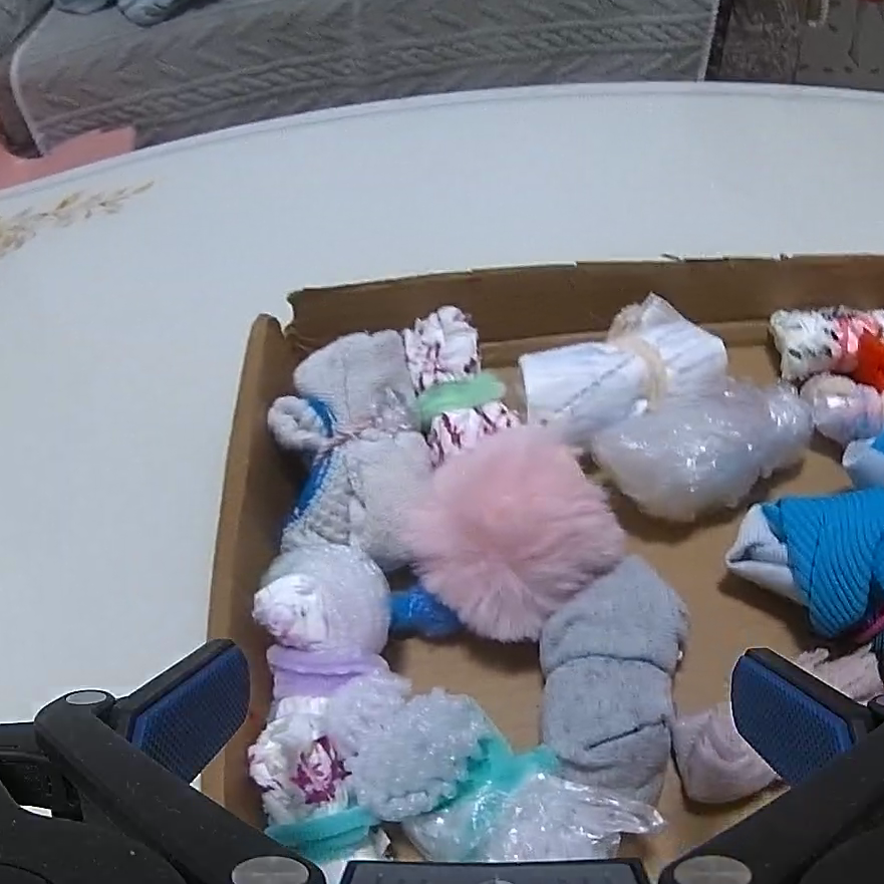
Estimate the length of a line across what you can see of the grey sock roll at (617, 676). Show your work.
True size ≈ 3.9 cm
Edges: (540, 666), (671, 683)
Size in pixels = sqrt((671 - 540)^2 + (683 - 666)^2) = 132 px
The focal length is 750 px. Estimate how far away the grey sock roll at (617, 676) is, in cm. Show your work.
Distance from the camera = focal length * true size / size in pixels = 750 * 3.9 / 132 = 22.2 cm
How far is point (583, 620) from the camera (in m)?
0.219
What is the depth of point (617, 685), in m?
0.206
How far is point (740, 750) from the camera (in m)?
0.193
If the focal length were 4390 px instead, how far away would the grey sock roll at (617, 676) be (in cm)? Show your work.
Distance from the camera = focal length * true size / size in pixels = 4390 * 3.9 / 132 = 129.7 cm
